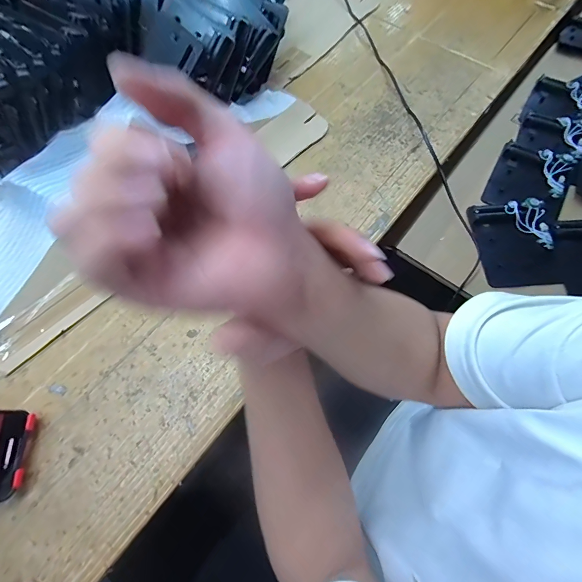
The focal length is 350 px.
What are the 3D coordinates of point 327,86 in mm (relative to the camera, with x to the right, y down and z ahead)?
(62, -346, 586)

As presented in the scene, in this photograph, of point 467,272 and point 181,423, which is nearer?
point 181,423

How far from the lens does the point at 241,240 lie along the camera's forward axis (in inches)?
6.36

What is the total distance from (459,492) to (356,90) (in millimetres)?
581

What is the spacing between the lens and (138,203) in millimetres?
135

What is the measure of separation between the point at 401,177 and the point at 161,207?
43.9cm

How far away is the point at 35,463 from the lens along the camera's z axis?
34.4 centimetres

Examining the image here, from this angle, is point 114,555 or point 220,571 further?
point 220,571

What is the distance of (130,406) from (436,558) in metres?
0.307

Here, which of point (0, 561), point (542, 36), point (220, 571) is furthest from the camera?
point (542, 36)

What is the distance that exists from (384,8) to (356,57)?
0.168 metres

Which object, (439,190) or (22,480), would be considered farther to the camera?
(439,190)

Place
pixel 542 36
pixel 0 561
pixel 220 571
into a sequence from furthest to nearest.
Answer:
pixel 542 36 > pixel 220 571 > pixel 0 561

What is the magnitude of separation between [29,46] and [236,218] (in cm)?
49.8

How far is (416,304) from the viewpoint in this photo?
0.315m

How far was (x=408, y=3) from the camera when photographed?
0.696 m

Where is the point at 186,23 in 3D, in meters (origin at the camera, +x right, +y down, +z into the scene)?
(-0.148, -0.379, 0.492)

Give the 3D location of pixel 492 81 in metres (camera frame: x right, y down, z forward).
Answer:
(0.347, -0.360, 0.596)

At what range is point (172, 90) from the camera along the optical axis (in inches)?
5.73

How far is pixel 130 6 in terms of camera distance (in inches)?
19.85

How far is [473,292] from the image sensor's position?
48.0 centimetres

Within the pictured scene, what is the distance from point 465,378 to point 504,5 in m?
0.861

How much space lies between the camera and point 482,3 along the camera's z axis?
72.0cm
